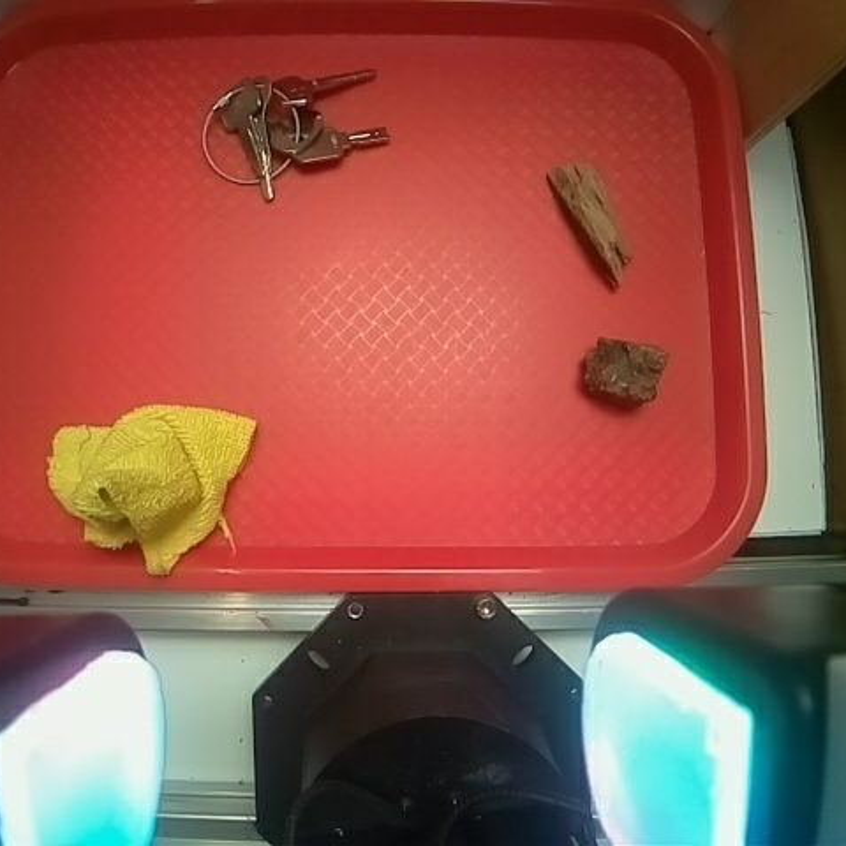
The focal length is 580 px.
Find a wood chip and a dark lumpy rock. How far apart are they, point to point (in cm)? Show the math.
Wood chip: pixel (593, 219), depth: about 28.5 cm
Dark lumpy rock: pixel (624, 371), depth: about 27.9 cm
Difference across the image: about 7.8 cm
Depth difference = 28.5 - 27.9 = 0.6 cm
Total distance = sqrt(difference across the image^2 + depth difference^2) = sqrt(7.8^2 + 0.6^2) = 7.8 cm
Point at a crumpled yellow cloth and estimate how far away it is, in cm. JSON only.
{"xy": [150, 478], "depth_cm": 24.9}
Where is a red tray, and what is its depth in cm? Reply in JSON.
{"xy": [400, 512], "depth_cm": 28.6}
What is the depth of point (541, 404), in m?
0.29
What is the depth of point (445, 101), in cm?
30.2
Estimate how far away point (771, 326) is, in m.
0.29
